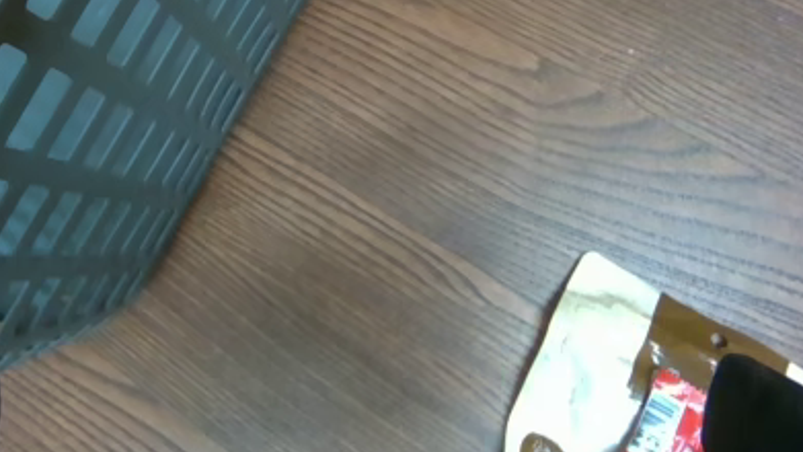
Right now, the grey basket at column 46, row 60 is 13.4 centimetres from the gripper tips.
